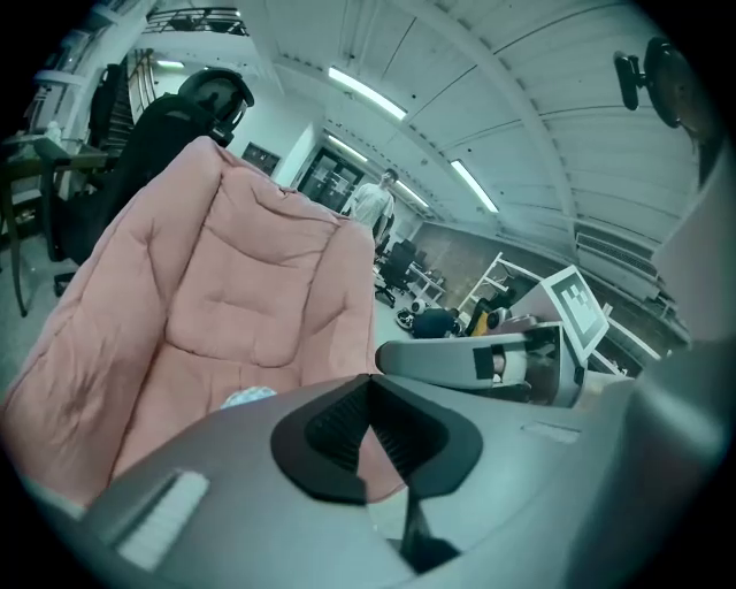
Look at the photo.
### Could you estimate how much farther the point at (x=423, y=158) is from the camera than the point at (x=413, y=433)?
118.4 inches.

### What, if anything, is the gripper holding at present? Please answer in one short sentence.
The gripper does not appear to be holding anything.

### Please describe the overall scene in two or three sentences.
The wide-angle view shows a padded pink armchair directly in front of a grey gripper with dark fingers. Behind it is a large indoor workspace with office chairs, assorted equipment and a person standing in the background. Long light fixtures are mounted on the pale ceiling overhead.

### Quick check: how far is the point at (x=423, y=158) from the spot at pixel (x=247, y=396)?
173.0 inches.

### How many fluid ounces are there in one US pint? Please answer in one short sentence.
One US pint contains 16 US fluid ounces.

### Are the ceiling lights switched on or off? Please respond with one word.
On

